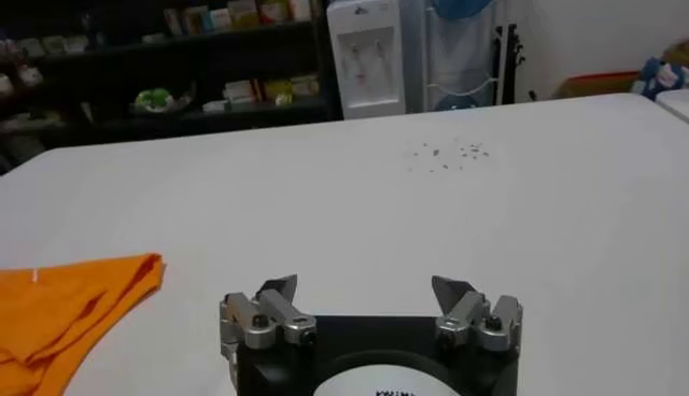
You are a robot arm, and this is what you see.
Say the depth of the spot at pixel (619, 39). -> Depth: 67.6 in.
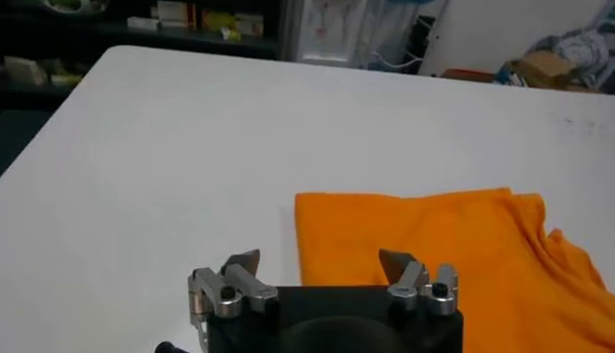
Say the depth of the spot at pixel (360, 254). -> Depth: 11.5 in.
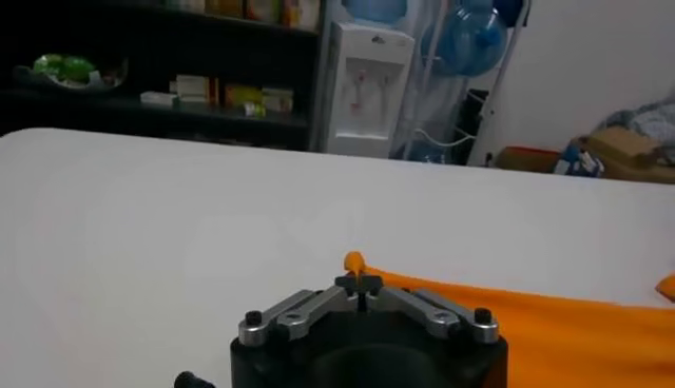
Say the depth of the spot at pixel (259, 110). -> Depth: 60.5 in.
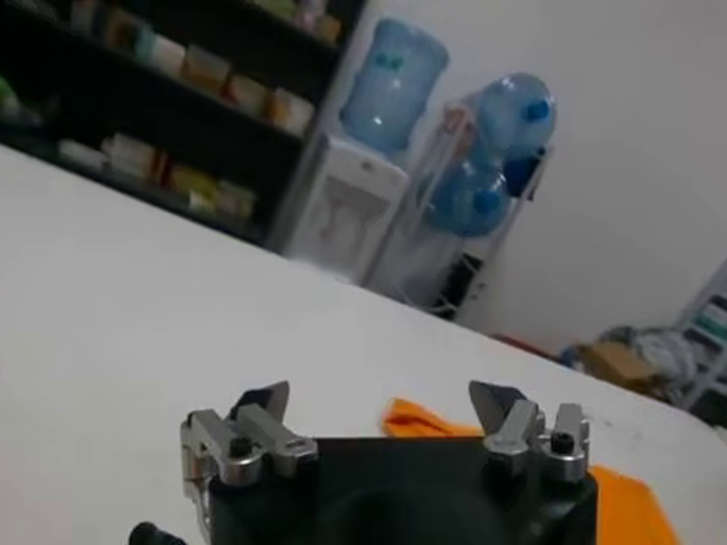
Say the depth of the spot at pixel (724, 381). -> Depth: 93.9 in.
